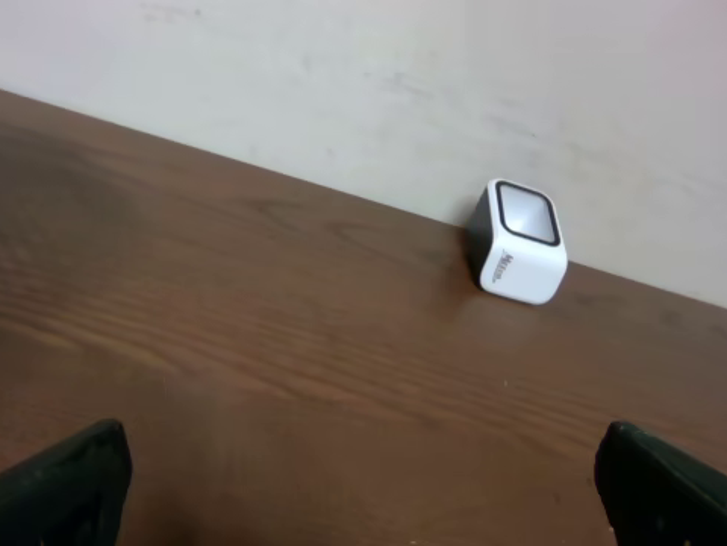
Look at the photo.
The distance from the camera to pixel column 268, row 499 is 25.6 cm.
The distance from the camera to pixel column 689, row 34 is 52.3 cm.
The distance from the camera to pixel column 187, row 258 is 40.0 cm.
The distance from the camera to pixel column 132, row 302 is 33.9 cm.
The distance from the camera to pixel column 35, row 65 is 53.3 cm.
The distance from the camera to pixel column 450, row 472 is 31.0 cm.
